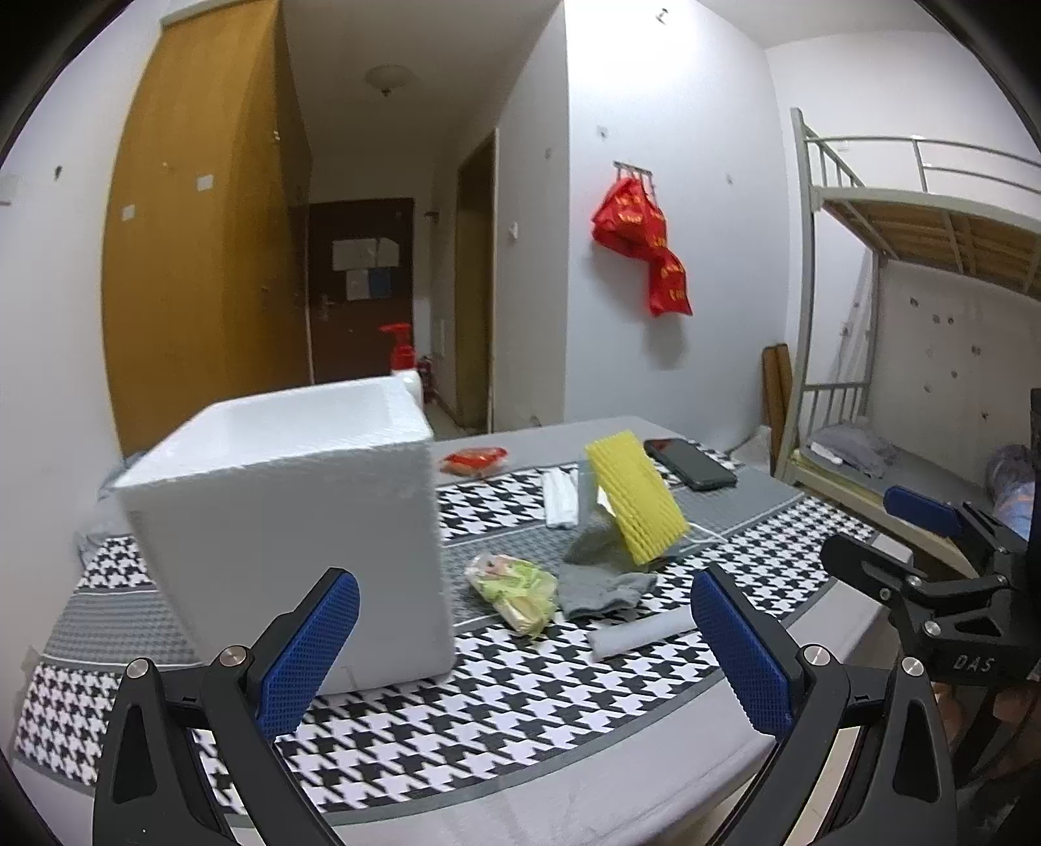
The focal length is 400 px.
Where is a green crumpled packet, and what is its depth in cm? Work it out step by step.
Position in the image: (513, 586)
Edges: (494, 609), (537, 566)
Size in the image = √((537 − 494)² + (609 − 566)²) = 61 px
Real size ≈ 4.5 cm
Distance from the camera = focal length × real size ÷ size in the image = 400 × 4.5 ÷ 61 = 29.5 cm
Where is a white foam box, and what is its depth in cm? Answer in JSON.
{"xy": [293, 520], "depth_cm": 16.6}
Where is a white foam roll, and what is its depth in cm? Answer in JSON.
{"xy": [641, 635], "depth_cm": 25.2}
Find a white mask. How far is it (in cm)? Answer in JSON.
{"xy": [561, 498], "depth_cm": 44.8}
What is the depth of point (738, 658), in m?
0.077
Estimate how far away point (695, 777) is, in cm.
15.0
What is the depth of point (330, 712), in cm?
18.9
